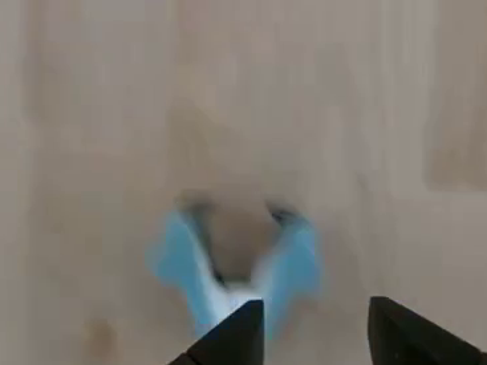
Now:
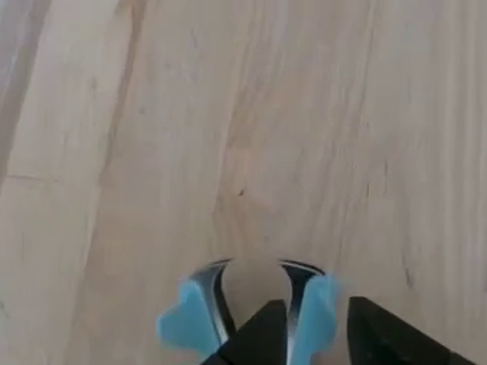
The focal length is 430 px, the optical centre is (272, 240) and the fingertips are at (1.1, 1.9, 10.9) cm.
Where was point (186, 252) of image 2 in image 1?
[148, 181]
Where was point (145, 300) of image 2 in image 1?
[112, 233]
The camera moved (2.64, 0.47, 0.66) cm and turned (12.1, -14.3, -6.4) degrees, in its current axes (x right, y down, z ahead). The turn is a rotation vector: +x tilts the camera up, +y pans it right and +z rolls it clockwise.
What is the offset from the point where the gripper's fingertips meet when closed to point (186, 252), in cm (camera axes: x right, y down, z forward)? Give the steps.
Same point in image 1: (148, 181)
Lens distortion: small
Corrected for the turn = (148, 181) rotated by (-12.1, 14.3, 6.4) degrees = (261, 266)
Shift in x = 261 - 186 = 75 px
Pixels from centre = 261 - 272 = -11 px
Depth = (focal length · move right - pixels from centre · move ahead) / shift = (430 · 2.64 - (-11) · 0.66) / 75 = (1135.2 - (-7.26)) / 75 = 1142.46 / 75 = 15.2 cm
Right of the camera = (x - centre x) · depth / focal length = (186 - 272) · 15.2 / 430 = -3.0 cm
Down from the camera = (y - centre y) · depth / focal length = (252 - 240) · 15.2 / 430 = 0.4 cm
From the fingertips = (right, down, depth) - fingertips = (-3.0, 0.4, 15.2) - (1.1, 1.9, 10.9) = (-4.1, -1.5, 4.3) cm
Between the fingers? no
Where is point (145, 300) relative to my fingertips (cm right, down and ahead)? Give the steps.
Same point in image 1: (112, 233)
Lens distortion: small
Corrected for the turn = (112, 233) rotated by (-12.1, 14.3, 6.4) degrees = (221, 312)
Shift in x = 221 - 145 = 76 px
Pixels from centre = 221 - 272 = -51 px
Depth = (focal length · move right - pixels from centre · move ahead) / shift = (430 · 2.64 - (-51) · 0.66) / 76 = (1135.2 - (-33.66)) / 76 = 1168.86 / 76 = 15.4 cm
Right of the camera = (x - centre x) · depth / focal length = (145 - 272) · 15.4 / 430 = -4.5 cm
Down from the camera = (y - centre y) · depth / focal length = (300 - 240) · 15.4 / 430 = 2.1 cm
From the fingertips = (right, down, depth) - fingertips = (-4.5, 2.1, 15.4) - (1.1, 1.9, 10.9) = (-5.6, 0.2, 4.5) cm
Between the fingers? no
